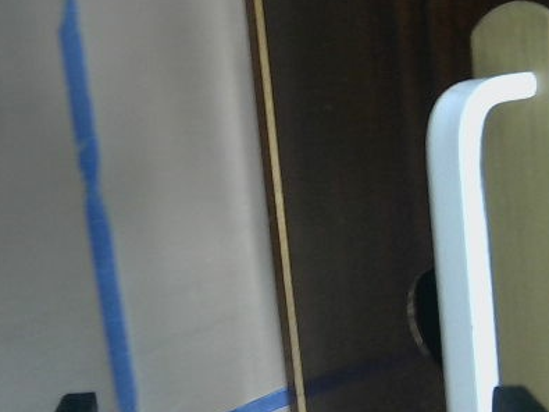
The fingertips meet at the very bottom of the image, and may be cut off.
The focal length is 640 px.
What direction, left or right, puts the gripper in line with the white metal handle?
Hmm, right.
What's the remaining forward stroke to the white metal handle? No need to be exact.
23 millimeters from the fingertips.
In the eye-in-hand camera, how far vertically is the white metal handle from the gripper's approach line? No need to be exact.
Shift 71 millimeters up to line up.
